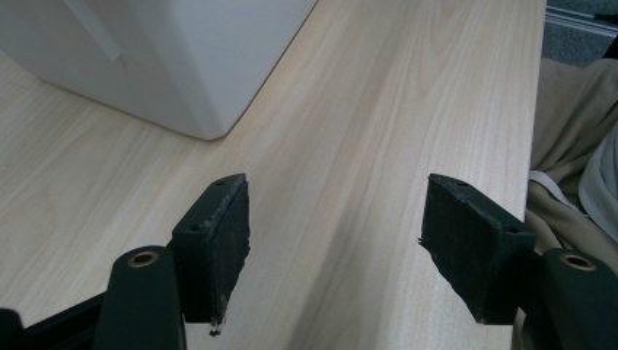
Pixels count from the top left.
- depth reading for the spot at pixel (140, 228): 168 millimetres
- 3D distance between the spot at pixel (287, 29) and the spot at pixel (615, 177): 274 millimetres
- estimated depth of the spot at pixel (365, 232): 166 millimetres
